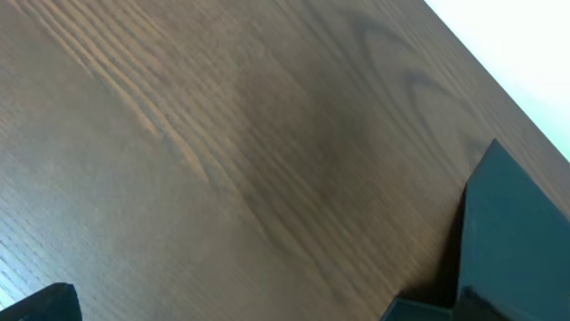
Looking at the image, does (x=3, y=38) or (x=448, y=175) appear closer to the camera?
(x=3, y=38)

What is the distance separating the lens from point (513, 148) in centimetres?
52.4

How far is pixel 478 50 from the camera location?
0.526m

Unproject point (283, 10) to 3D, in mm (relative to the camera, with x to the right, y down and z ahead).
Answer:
(-2, -158, 430)

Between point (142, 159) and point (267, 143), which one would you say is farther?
point (267, 143)

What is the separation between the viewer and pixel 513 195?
0.509 meters

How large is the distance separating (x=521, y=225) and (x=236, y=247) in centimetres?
35.9

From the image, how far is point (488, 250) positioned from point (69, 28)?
1.539 ft

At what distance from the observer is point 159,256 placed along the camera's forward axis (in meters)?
0.344

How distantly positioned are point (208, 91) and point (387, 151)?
0.204 meters

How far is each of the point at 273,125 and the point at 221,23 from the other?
4.50 inches

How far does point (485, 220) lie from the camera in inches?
18.63

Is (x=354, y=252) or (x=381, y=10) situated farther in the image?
(x=381, y=10)

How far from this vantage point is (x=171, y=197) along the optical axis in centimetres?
35.5

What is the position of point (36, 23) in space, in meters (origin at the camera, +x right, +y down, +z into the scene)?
(-0.213, -0.118, 0.334)

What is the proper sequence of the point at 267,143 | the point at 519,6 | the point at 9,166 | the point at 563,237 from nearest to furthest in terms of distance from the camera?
the point at 9,166 < the point at 267,143 < the point at 519,6 < the point at 563,237

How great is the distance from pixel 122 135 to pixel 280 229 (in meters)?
0.168

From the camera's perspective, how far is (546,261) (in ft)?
1.678

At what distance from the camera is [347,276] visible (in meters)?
0.408

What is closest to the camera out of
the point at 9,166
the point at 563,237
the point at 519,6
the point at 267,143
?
the point at 9,166

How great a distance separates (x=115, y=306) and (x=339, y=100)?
0.963ft

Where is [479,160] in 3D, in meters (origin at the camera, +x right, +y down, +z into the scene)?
(0.233, 0.000, 0.499)

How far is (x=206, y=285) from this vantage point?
1.165 ft
